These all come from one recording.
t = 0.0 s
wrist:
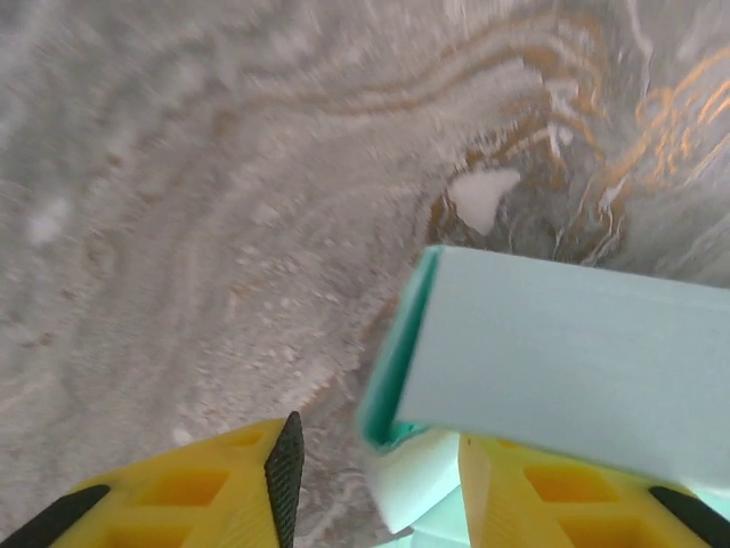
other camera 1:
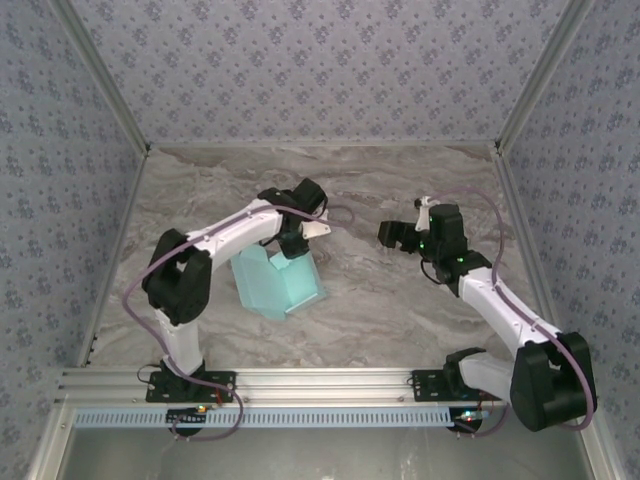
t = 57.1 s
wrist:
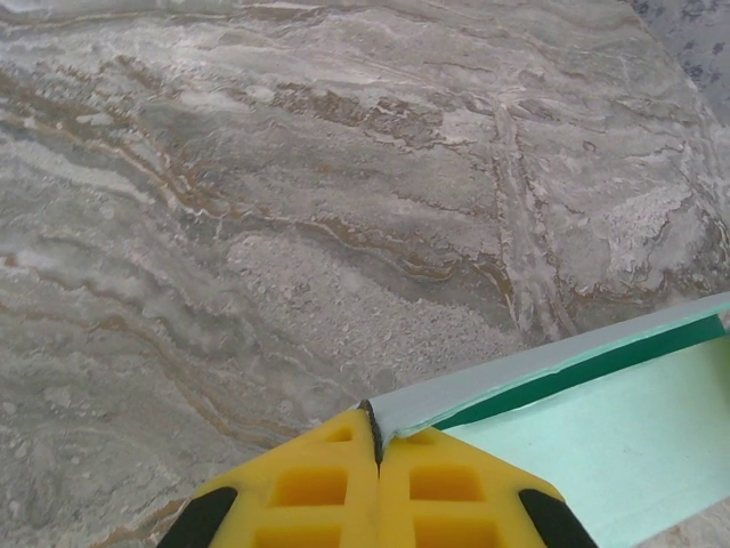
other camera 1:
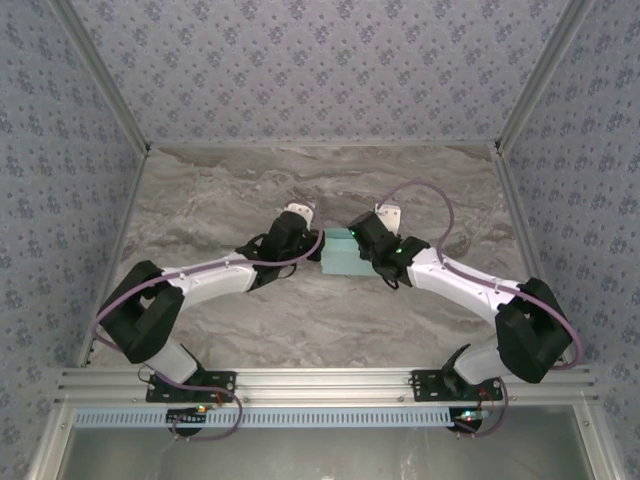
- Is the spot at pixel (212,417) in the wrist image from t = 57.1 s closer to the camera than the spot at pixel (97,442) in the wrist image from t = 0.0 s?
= yes
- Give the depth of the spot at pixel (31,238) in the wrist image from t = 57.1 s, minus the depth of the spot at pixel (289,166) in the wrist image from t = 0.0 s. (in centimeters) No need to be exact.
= 4
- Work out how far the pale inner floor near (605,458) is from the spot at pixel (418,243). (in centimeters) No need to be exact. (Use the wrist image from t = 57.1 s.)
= 16
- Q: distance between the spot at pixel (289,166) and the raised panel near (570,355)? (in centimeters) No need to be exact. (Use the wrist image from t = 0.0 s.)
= 11
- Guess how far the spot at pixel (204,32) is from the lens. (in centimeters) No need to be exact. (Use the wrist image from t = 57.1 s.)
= 29
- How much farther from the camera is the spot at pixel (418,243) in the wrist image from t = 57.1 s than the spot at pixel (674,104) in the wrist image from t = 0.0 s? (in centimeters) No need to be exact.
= 15
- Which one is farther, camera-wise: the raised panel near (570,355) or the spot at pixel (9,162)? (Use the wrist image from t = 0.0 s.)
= spot at pixel (9,162)
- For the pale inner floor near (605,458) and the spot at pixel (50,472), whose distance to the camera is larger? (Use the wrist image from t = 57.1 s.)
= spot at pixel (50,472)
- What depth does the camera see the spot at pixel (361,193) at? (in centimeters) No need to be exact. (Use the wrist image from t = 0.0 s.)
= 15
